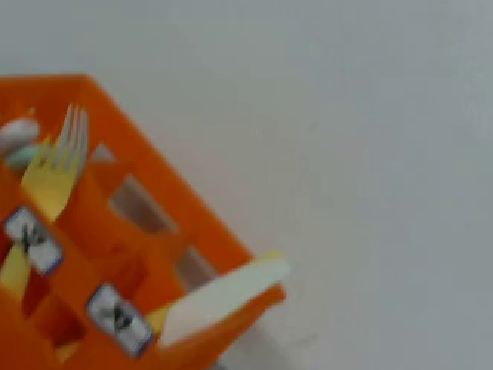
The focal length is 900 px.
- Which side should I shove the holder seen at <48, 355> from, right or left, so it slides out of the frame across the closer side edge?
- Right.
- Turn this picture through a full turn: is the holder seen at <48, 355> then on the right or left of it?
- Left.
